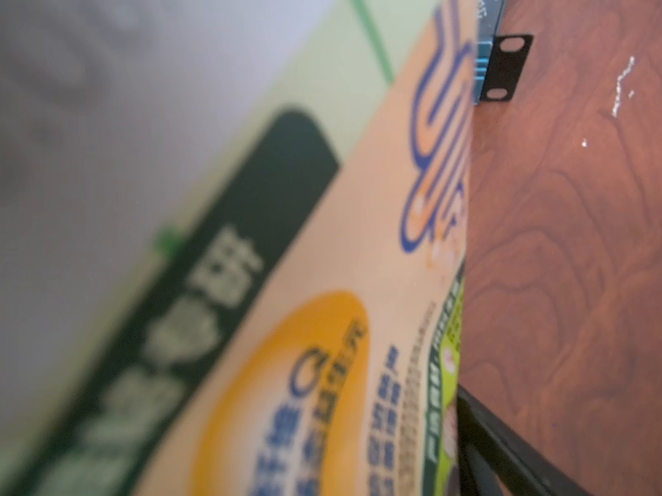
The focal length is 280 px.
What's farther from the viewpoint: pixel (511, 454) or pixel (618, 257)? Tell me briefly.
That's pixel (618, 257).
Would you say pixel (499, 330) or pixel (447, 437) is farther from the camera? Tell me briefly.
Pixel (499, 330).
Seen from the camera, which is farther off, pixel (523, 334) or pixel (576, 43)? Tell me briefly.
It's pixel (576, 43).
Estimate depth: pixel (468, 387). Answer in inches. Tell me briefly.
Close to 5.6 inches.
If I drew a straight line from pixel (576, 43) to pixel (523, 334), how long would it be? Answer in inches. Tell me briefly.
approx 8.6 inches
